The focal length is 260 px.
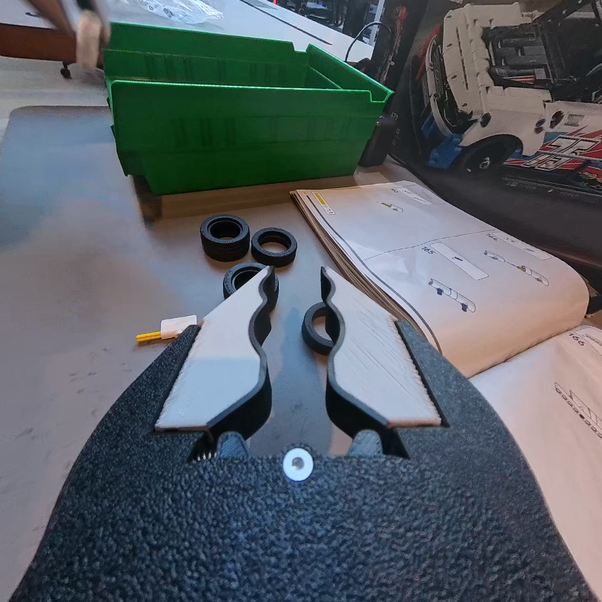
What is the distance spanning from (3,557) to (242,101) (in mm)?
329

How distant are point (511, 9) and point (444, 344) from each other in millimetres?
346

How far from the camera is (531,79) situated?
25.9 cm

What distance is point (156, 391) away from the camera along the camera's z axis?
0.070 metres

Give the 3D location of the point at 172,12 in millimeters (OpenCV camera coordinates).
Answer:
(-233, -522, 464)

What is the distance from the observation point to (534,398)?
0.176 metres

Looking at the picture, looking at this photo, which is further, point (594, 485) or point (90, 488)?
point (594, 485)

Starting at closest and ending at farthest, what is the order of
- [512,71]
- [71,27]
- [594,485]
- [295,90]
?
[71,27]
[594,485]
[295,90]
[512,71]

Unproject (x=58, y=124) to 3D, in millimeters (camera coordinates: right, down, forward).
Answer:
(-321, -233, 342)

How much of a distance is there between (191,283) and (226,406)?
0.575 feet

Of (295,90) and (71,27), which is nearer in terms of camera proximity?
(71,27)

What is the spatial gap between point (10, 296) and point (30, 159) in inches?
8.08

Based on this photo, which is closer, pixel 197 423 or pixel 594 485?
pixel 197 423

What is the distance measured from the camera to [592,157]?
0.775 feet

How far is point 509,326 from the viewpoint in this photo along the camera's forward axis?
0.661 feet

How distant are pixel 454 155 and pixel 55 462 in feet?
1.571

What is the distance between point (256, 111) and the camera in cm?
25.0

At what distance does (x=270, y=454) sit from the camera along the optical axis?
15.5cm

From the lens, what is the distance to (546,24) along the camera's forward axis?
0.783 ft

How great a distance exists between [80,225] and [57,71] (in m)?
0.427

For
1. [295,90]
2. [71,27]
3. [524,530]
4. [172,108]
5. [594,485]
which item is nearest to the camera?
[524,530]

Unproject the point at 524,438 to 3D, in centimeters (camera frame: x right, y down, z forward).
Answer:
(13.1, 8.1, 15.5)

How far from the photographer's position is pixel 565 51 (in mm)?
233
